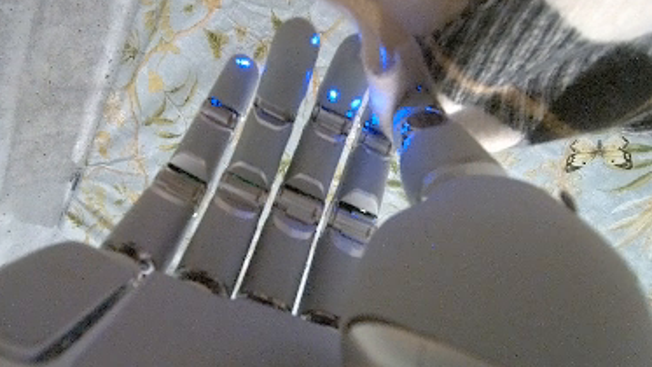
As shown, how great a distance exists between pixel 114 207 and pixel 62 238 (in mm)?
208

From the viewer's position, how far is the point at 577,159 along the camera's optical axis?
0.627 m

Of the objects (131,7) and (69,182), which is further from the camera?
(69,182)

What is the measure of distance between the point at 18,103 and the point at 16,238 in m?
0.338

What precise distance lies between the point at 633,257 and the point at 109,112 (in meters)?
0.993

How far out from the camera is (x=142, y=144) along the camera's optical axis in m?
0.816

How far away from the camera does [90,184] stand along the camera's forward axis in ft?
2.869

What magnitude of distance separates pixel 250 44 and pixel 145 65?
23.9 centimetres

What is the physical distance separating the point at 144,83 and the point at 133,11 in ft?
0.414

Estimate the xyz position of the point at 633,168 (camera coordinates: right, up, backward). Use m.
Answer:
(0.443, 0.017, -0.613)

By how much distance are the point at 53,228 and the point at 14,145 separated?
306mm

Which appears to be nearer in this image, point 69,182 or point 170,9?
point 170,9

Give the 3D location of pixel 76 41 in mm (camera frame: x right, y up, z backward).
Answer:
(-475, 248, -710)

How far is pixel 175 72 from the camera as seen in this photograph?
0.762 meters

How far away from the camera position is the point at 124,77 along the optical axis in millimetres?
794

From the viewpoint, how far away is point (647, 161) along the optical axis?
608 mm

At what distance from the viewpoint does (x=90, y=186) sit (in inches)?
34.47

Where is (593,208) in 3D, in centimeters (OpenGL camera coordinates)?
(40.3, -3.8, -63.4)

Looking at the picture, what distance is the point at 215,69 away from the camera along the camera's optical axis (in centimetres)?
73.7

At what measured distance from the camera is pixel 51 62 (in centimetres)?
68.7
